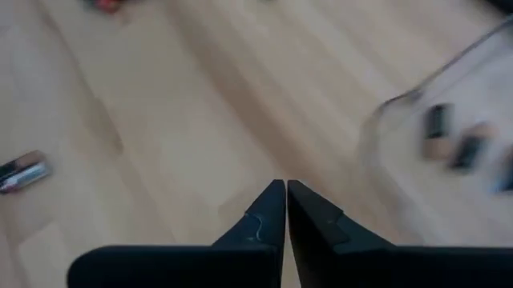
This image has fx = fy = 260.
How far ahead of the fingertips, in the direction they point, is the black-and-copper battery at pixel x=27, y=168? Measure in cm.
14 centimeters
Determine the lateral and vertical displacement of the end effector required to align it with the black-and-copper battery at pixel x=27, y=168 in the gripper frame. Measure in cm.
24 centimeters left; 6 centimeters down
